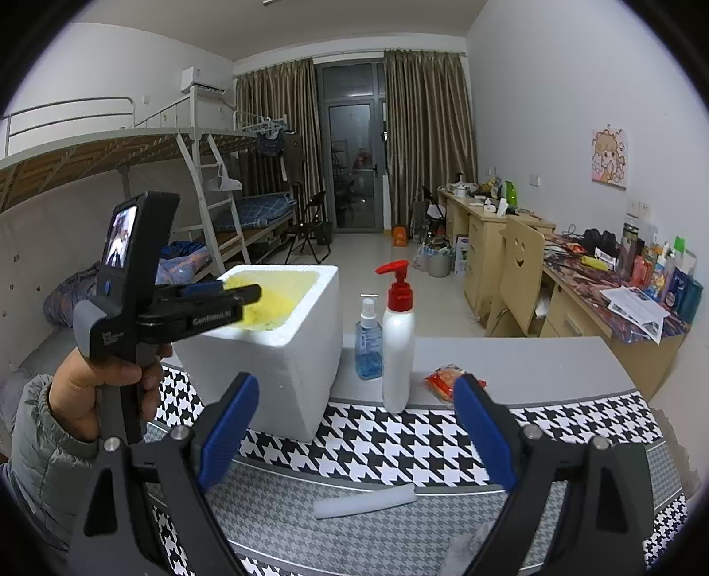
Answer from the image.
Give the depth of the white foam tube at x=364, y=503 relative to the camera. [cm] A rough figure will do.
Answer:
23 cm
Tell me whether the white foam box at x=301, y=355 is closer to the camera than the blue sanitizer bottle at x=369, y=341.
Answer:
Yes
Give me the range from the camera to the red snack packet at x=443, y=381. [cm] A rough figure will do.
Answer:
36 cm
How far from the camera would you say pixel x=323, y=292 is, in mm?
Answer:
314 mm
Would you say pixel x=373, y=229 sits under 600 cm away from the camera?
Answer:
Yes
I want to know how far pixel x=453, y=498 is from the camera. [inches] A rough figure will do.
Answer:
9 in
